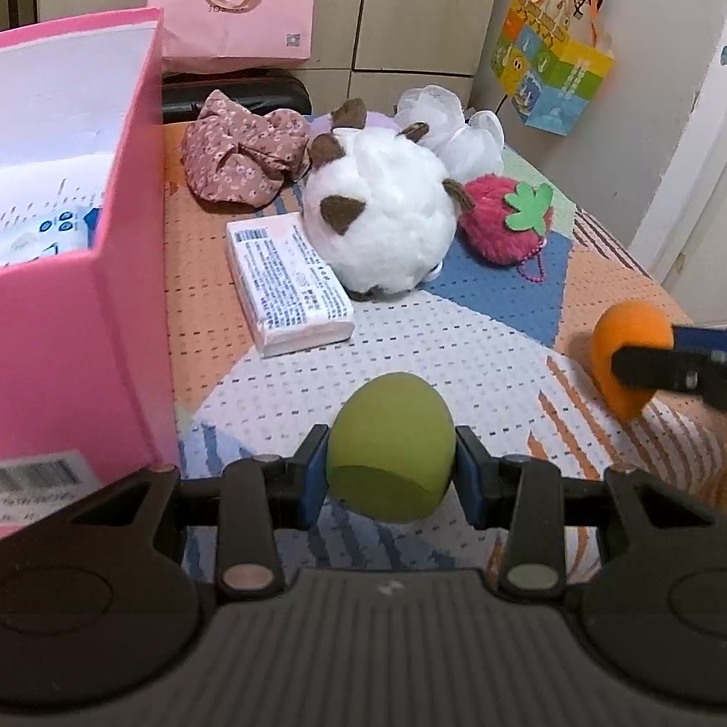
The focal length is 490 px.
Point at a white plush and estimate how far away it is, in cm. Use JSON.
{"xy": [374, 214], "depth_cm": 20.6}
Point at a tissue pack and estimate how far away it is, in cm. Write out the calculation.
Location: (288, 280)
Edges: (239, 295), (331, 270)
Apparent size = √((331 - 239)² + (295 - 270)²) = 95 px
Physical size ≈ 4.2 cm
Distance = focal length × physical size / apparent size = 490 × 4.2 / 95 = 21.7 cm
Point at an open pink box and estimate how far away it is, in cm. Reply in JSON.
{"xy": [24, 338], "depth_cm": 6.9}
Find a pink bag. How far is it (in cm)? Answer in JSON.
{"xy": [231, 0], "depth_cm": 70.0}
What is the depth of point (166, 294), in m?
0.218
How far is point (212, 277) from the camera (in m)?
0.232
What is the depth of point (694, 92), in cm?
57.7
